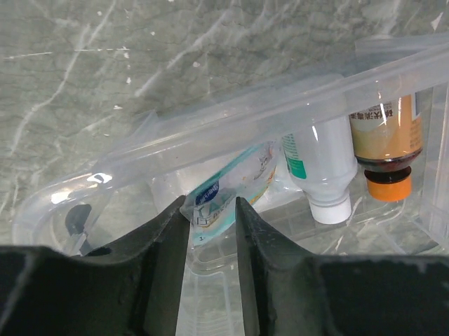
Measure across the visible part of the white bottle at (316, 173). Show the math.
Actual size ≈ 4.3 cm
Edges: (291, 179), (357, 166)
Apparent size = √((357 - 291)² + (179 - 166)²) = 67 px
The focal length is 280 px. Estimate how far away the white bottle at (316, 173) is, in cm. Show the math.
Distance = focal length · actual size / apparent size = 280 · 4.3 / 67 = 18.0 cm
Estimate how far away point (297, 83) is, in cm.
19.5
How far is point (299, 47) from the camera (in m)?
0.186
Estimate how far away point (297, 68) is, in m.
0.191
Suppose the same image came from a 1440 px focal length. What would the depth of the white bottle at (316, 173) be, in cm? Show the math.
Distance = focal length · actual size / apparent size = 1440 · 4.3 / 67 = 92.4 cm
